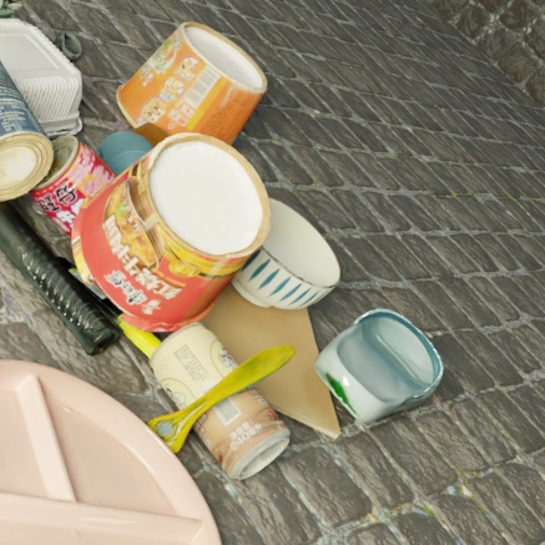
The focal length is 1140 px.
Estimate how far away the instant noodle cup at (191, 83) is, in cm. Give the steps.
Edge pixels: (240, 47), (150, 140)
Actual size across the view: about 14.6 cm
Size in pixels = sqrt((240 - 150)^2 + (140 - 47)^2) = 129 px
Depth = focal length * actual size / size in pixels = 1140 * 14.6 / 129 = 129.0 cm
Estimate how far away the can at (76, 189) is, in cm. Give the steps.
Edge pixels: (91, 148), (40, 211)
Actual size across the view: about 7.0 cm
Size in pixels = sqrt((91 - 40)^2 + (211 - 148)^2) = 81 px
Depth = focal length * actual size / size in pixels = 1140 * 7.0 / 81 = 98.5 cm
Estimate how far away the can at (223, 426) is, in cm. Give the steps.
Edge pixels: (169, 334), (269, 464)
Actual size across the view: about 12.8 cm
Size in pixels = sqrt((269 - 169)^2 + (464 - 334)^2) = 164 px
Depth = focal length * actual size / size in pixels = 1140 * 12.8 / 164 = 89.0 cm
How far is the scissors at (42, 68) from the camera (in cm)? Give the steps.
Edge pixels: (0, 18), (74, 132)
Actual size across the view: about 14.9 cm
Size in pixels = sqrt((74 - 0)^2 + (132 - 18)^2) = 136 px
Depth = focal length * actual size / size in pixels = 1140 * 14.9 / 136 = 124.9 cm
